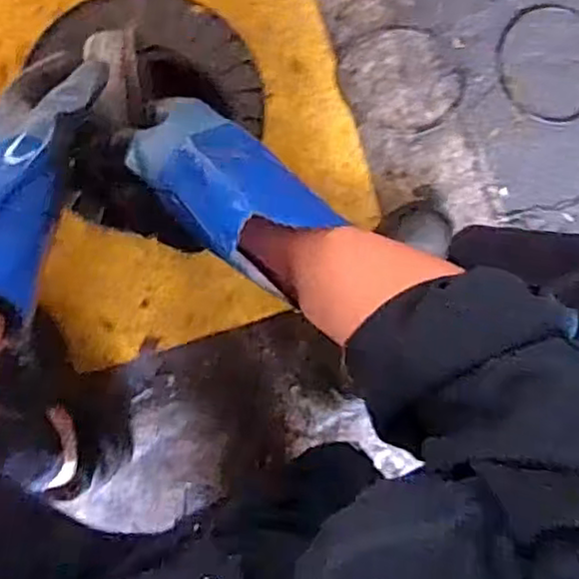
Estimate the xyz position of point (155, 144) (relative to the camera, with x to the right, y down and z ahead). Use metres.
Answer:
(-0.090, -0.098, 0.431)

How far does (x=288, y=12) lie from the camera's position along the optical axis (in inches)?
29.57

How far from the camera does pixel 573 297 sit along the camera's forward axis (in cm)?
44.9

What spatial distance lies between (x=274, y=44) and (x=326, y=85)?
8.0 centimetres

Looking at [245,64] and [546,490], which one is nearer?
[546,490]

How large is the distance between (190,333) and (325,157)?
0.257 m

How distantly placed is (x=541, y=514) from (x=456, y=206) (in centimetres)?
58.9

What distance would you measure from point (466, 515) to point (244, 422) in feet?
1.708

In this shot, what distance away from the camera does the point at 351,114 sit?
78.5 centimetres

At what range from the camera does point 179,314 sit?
75.5cm

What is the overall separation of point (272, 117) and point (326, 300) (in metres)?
0.436

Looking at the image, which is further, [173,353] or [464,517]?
[173,353]

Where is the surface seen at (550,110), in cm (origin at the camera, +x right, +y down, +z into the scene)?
(32.2, -22.4, 81.2)

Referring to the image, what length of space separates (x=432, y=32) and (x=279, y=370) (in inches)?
17.52

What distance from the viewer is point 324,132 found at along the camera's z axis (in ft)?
2.538

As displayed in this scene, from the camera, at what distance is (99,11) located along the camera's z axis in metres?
0.621

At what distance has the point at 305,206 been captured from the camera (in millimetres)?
402

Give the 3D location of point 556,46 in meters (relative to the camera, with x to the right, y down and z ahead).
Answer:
(0.334, -0.307, 0.811)

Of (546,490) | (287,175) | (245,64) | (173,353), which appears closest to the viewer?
(546,490)

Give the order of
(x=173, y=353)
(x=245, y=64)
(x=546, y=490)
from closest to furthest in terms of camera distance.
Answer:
(x=546, y=490)
(x=245, y=64)
(x=173, y=353)

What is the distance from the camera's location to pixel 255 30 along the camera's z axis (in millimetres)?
748

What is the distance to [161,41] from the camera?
63.8 cm

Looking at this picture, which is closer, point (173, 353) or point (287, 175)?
point (287, 175)
